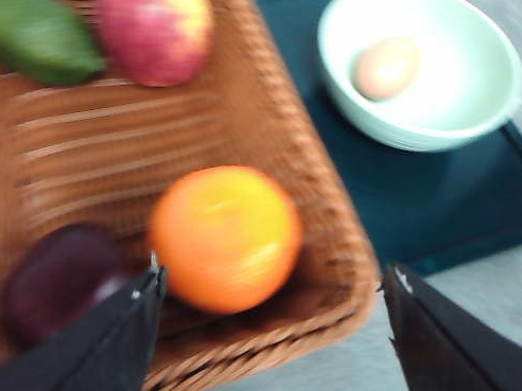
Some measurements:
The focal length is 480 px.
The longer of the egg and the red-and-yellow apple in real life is the red-and-yellow apple.
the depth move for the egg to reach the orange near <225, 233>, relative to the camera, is closer
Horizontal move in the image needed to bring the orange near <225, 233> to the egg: right.
